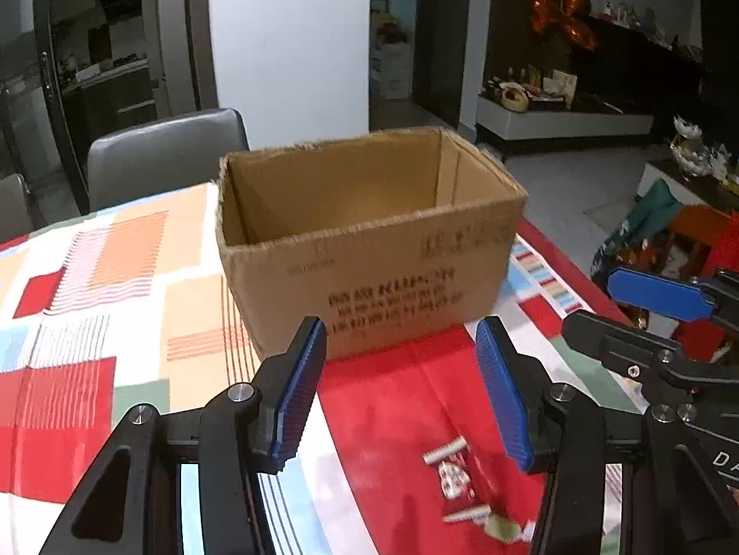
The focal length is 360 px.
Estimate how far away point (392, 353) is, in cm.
32.7
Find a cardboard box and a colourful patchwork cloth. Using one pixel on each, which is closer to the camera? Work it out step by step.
Cardboard box: pixel (384, 235), depth ≈ 23.9 cm
Colourful patchwork cloth: pixel (109, 311), depth ≈ 32.8 cm
Depths: 23.9 < 32.8
Closer: cardboard box
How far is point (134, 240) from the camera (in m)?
0.441
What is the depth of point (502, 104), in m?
2.200
